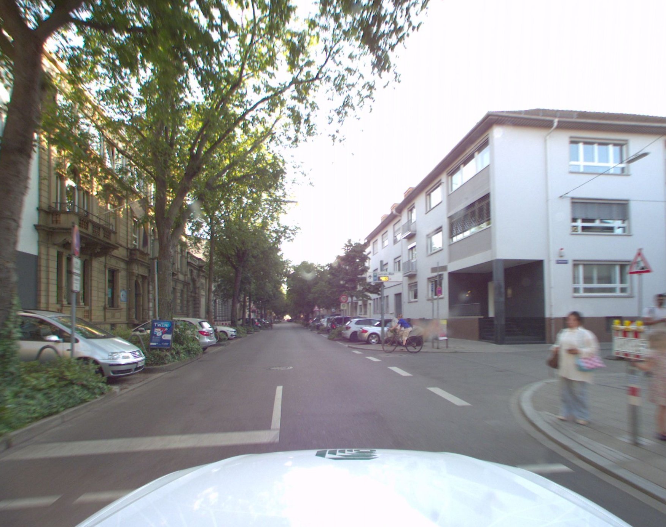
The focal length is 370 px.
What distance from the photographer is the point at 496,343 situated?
1714cm

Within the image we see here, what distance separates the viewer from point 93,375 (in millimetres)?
6949

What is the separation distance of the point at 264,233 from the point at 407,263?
46.5 ft

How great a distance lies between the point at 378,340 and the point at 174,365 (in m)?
11.2

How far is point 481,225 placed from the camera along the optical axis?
20621 mm

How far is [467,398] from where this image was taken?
21.1ft

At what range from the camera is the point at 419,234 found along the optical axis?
28089 millimetres

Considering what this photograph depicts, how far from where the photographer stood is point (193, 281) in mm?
40241

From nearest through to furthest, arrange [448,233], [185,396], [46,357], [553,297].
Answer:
1. [185,396]
2. [46,357]
3. [553,297]
4. [448,233]

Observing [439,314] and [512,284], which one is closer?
[512,284]

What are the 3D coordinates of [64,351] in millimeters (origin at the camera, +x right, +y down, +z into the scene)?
(-5777, 1904, 7974)

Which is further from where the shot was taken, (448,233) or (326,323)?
(326,323)

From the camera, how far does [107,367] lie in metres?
8.14

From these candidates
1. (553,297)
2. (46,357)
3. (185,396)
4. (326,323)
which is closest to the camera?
(185,396)

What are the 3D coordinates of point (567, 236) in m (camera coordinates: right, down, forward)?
(11.53, -1.23, 18.03)

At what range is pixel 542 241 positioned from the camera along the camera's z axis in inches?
703

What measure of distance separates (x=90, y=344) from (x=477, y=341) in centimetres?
1686

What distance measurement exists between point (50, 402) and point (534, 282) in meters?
19.5

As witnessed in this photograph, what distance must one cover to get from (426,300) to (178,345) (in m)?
18.0

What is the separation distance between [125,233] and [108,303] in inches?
185

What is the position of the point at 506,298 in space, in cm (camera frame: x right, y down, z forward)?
(998, 202, 2068)

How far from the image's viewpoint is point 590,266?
70.5 ft

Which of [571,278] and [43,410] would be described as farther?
[571,278]
